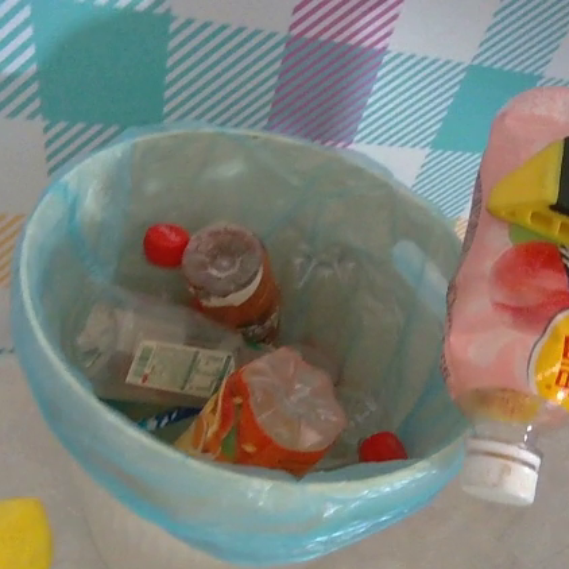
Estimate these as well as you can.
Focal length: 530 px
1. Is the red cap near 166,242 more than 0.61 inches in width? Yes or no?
yes
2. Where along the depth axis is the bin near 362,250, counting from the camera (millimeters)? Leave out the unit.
411
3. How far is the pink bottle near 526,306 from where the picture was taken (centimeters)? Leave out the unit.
21.9
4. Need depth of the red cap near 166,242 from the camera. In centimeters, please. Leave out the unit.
35.3
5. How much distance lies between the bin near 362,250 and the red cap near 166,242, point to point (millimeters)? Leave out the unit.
148
